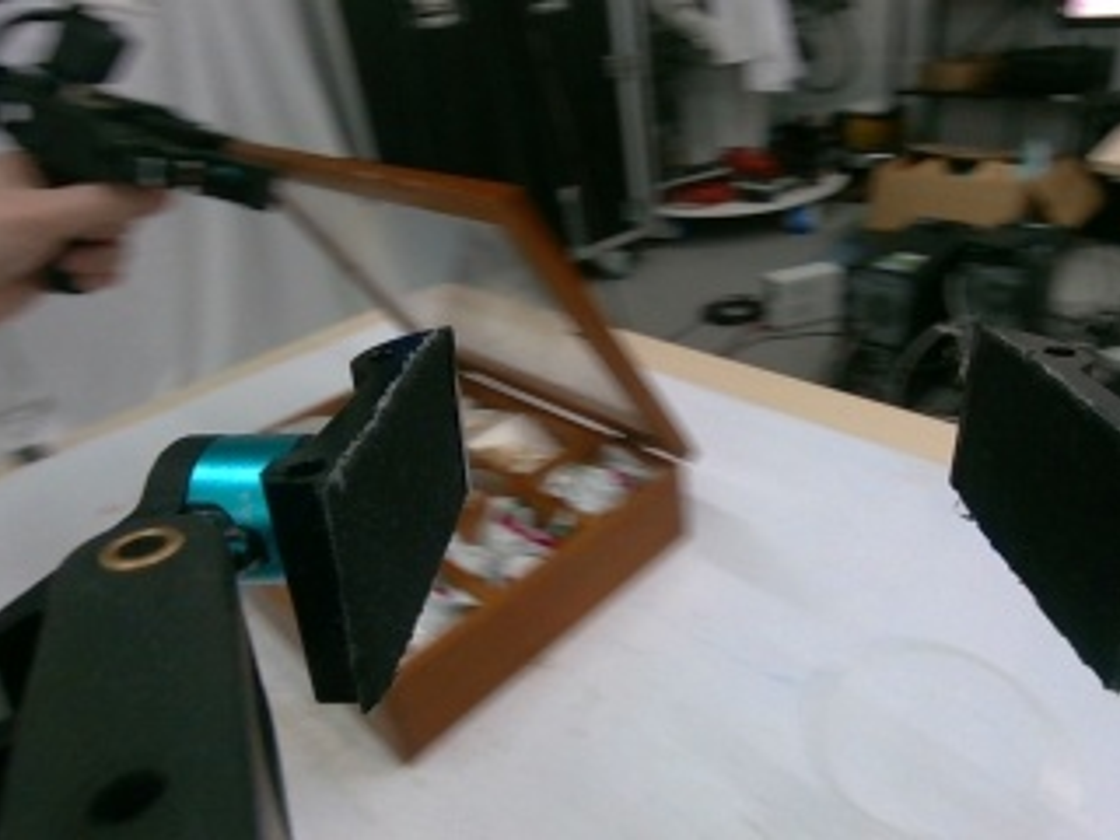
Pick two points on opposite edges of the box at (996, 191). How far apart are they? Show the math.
Actual size ≈ 74.2 cm
Edges: (869, 194), (1100, 190)
Size in pixels = √((1100 − 869)² + (194 − 190)²) = 231 px
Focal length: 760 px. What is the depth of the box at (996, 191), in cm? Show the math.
Depth = focal length × actual size ÷ size in pixels = 760 × 74.2 ÷ 231 = 244.1 cm
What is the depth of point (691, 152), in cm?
323.7
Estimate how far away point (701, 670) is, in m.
0.364
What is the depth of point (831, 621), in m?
0.382
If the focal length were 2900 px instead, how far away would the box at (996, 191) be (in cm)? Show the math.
Depth = focal length × actual size ÷ size in pixels = 2900 × 74.2 ÷ 231 = 931.5 cm
